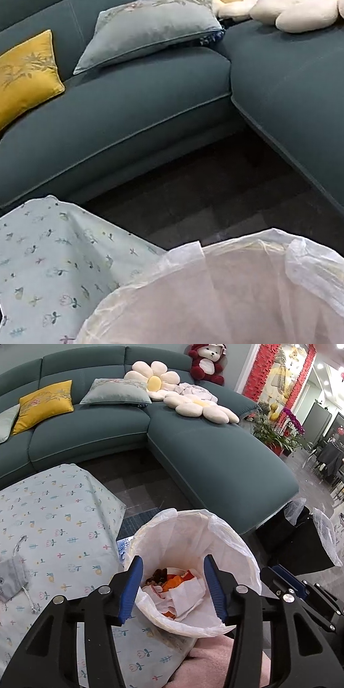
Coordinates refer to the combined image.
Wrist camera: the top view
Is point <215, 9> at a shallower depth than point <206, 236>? no
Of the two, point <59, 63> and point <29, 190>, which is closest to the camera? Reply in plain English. Point <29, 190> sits closer.
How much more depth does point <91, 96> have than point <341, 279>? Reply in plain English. Close to 29.7 inches.
